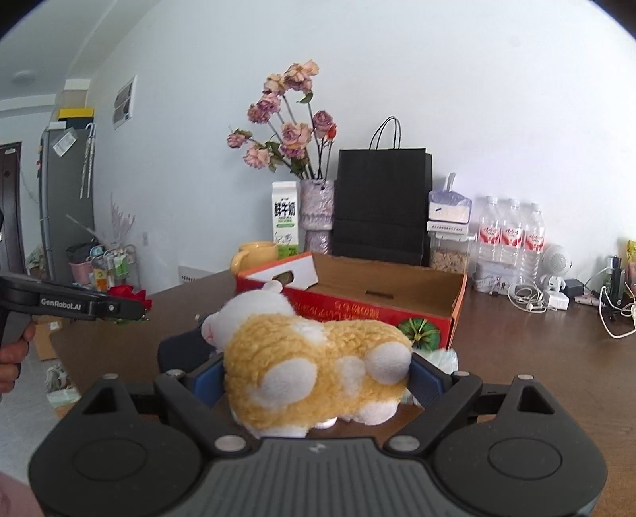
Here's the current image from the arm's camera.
Q: Nearer to camera: pixel (197,178), or pixel (447,208)?
A: pixel (447,208)
Q: Which is farther from the spot the photo was taken from, pixel (532,276) or pixel (317,37)?
A: pixel (317,37)
Q: Which is farther away in this picture, pixel (523,346) or pixel (308,219)?
A: pixel (308,219)
